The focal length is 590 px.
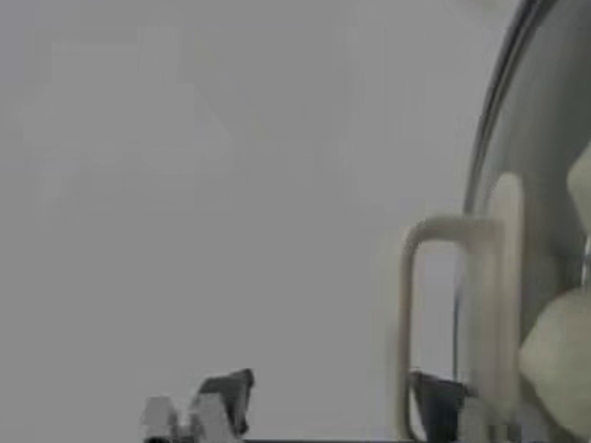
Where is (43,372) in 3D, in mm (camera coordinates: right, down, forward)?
(-224, 135, 521)

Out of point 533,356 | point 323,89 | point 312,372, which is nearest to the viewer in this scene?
point 533,356

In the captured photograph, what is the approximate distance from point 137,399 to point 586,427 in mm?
378

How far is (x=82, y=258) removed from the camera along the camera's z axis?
535 mm

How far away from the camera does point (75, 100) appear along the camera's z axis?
21.76 inches

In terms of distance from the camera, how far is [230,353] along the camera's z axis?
52.2cm

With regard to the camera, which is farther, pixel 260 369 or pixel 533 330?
pixel 260 369

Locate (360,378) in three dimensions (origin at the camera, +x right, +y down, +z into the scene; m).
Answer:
(0.058, 0.139, 0.515)

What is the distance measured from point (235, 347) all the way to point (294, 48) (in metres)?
0.28

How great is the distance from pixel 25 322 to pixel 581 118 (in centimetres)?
47.3

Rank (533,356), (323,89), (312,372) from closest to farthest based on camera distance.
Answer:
(533,356) < (312,372) < (323,89)

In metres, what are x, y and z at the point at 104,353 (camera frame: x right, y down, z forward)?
(-0.171, 0.118, 0.525)

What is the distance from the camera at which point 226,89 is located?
562mm

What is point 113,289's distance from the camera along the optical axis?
1.749 feet

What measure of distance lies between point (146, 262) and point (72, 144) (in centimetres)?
12.9

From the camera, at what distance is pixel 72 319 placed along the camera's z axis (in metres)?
0.53

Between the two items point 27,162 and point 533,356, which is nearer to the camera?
point 533,356

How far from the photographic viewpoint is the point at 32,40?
0.56m

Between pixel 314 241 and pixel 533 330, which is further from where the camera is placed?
pixel 314 241

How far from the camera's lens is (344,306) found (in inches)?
20.70

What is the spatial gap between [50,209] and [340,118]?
0.917 feet

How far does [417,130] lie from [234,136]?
17.2cm

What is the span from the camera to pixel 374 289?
52.8cm
